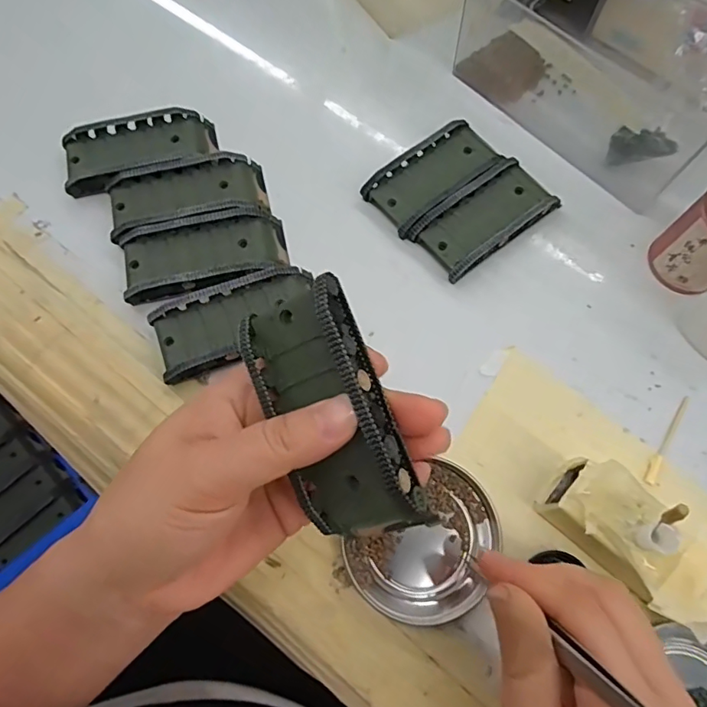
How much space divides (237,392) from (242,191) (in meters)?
0.174

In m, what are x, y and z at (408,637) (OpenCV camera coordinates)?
(0.027, 0.139, 0.249)

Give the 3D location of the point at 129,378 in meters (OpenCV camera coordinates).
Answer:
(-0.125, 0.014, 0.284)

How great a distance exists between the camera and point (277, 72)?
0.366 m

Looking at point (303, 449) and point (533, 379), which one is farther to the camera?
point (533, 379)

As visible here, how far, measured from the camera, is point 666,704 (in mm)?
168

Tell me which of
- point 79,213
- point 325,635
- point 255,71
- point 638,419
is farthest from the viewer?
point 255,71

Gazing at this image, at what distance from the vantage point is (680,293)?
0.317 m

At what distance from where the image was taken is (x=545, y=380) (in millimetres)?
298

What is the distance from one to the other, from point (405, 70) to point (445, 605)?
362 millimetres

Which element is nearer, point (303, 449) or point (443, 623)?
point (303, 449)

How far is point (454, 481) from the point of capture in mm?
273

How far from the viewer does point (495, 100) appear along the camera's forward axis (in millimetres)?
370

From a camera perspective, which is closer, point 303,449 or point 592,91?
point 303,449

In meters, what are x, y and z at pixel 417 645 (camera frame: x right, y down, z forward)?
(0.031, 0.142, 0.248)

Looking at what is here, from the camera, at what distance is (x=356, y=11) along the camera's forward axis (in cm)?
39.9

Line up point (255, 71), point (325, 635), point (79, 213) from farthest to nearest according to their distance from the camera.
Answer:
point (255, 71) → point (79, 213) → point (325, 635)

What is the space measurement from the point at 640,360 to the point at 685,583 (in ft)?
0.413

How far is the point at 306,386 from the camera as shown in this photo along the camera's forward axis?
190mm

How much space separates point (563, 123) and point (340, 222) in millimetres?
180

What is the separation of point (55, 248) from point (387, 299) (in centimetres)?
21.2

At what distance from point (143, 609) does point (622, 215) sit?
351 millimetres

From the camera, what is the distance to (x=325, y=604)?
0.253 metres
